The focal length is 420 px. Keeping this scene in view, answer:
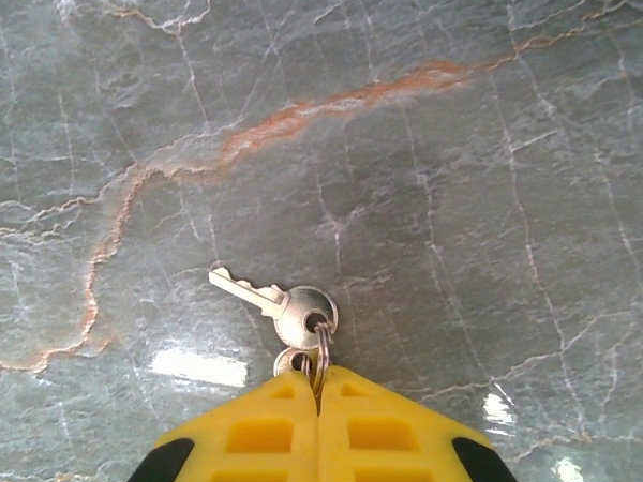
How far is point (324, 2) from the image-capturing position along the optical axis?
3.41 inches

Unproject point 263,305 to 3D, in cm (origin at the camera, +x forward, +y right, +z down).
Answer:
(9.5, -1.3, 1.5)

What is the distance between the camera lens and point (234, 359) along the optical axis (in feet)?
0.319

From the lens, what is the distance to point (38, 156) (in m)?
0.097

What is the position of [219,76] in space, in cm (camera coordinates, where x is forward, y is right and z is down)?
(9.1, -2.2, -3.6)

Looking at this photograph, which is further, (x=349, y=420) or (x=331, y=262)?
(x=331, y=262)

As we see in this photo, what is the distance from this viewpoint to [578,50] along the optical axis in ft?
0.270

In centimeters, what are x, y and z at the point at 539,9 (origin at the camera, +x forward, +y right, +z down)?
(8.2, 4.4, -4.6)

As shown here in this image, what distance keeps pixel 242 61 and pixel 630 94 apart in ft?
0.261

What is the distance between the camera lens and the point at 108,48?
0.093m

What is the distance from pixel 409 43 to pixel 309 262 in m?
0.051

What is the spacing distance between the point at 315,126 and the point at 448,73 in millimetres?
30

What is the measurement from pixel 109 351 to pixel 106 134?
0.051m

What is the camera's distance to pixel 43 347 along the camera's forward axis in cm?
10.2

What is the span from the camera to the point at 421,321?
9.2 cm

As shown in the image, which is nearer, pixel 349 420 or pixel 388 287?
pixel 349 420

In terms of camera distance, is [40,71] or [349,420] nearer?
[349,420]

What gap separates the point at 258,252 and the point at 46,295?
5.4 centimetres

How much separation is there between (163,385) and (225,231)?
0.132ft

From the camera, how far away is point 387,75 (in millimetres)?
87

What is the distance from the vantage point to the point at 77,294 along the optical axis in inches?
3.93
